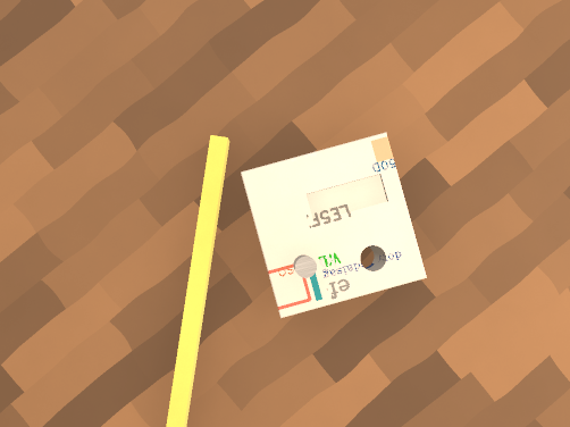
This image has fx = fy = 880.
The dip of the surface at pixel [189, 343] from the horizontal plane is 1 degree.
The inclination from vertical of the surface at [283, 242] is 90 degrees.
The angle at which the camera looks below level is 88 degrees.
